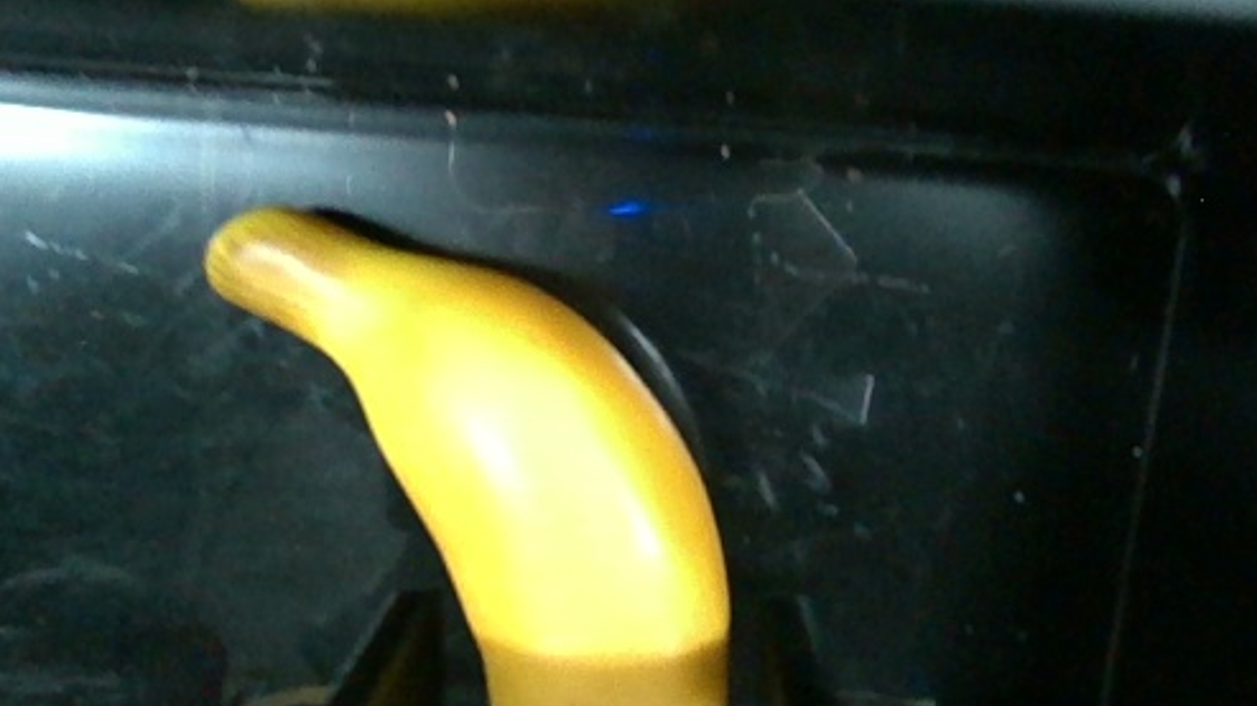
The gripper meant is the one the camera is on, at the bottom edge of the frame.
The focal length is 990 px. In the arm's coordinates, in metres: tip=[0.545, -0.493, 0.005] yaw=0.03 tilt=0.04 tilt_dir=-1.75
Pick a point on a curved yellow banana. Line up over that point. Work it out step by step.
Curved yellow banana: pixel (552, 480)
Spot straight below the gripper: (596, 680)
Offset right in the picture ≈ -0.003 m
Offset up in the picture ≈ 0.043 m
Picture right, in the arm's axes = (cos(yaw), sin(yaw)) = (cos(0.03), sin(0.03)) = (1.000, 0.030)
Picture up, in the arm's axes = (-sin(yaw), cos(yaw)) = (-0.030, 1.000)
Move = offset right · picture right + offset up · picture up = -0.003 · (1.000, 0.030) + 0.043 · (-0.030, 1.000) = (-0.004, 0.043) m
New position = tip + move = (0.545, -0.493) + (-0.004, 0.043) = (0.541, -0.450) m
Length of the move = √((-0.004)² + 0.043²) = 0.043 m
Lined up to begin with (within 0.02 m)? 0.043 ≥ 0.02, so no
